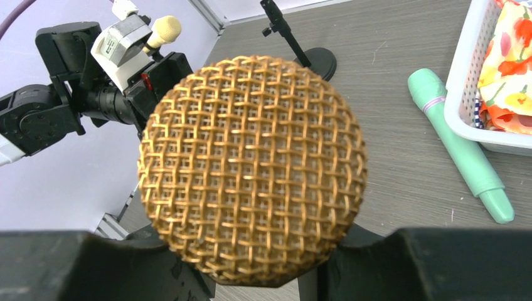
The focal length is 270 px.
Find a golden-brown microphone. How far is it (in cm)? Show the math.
Location: (251, 161)
Opposite edges: (158, 104), (345, 233)
Size in pixels = √((345 − 158)² + (233 − 104)²) = 227 px
Physical size ≈ 5.5 cm
Depth = focal length × physical size ÷ size in pixels = 270 × 5.5 ÷ 227 = 6.5 cm
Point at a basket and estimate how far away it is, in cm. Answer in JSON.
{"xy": [499, 141], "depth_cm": 26.1}
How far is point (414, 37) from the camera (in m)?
0.48
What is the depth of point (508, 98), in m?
0.28
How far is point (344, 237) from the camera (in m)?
0.07
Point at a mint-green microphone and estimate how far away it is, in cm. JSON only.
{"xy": [425, 84], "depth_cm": 39.0}
